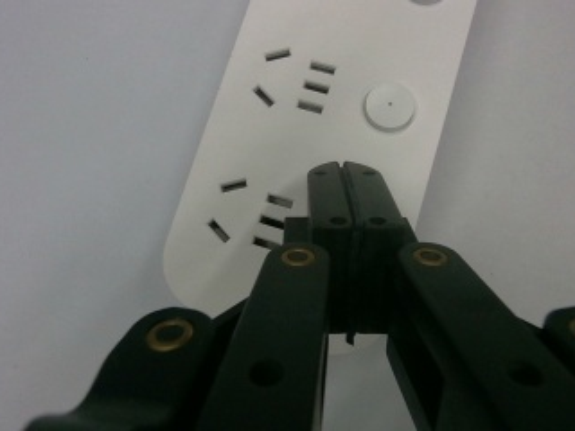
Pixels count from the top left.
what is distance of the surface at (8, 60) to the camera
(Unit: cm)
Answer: 16.8 cm
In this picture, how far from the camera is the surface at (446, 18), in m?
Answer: 0.115 m
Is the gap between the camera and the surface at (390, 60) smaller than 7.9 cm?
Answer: no
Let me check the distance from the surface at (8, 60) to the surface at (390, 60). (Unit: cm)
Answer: 15.7 cm
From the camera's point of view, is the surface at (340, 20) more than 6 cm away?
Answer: yes
